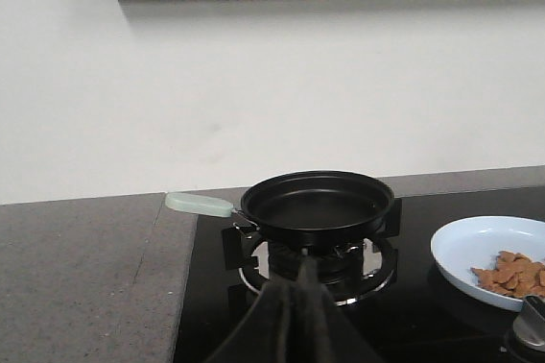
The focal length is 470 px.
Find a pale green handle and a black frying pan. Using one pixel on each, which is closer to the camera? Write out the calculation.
Pale green handle: at (184, 202), depth ~ 43.3 cm
Black frying pan: at (308, 208), depth ~ 55.0 cm
Depths: 43.3 < 55.0
Answer: pale green handle
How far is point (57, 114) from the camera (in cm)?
69.8
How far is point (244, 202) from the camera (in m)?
0.52
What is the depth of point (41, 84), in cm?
67.7
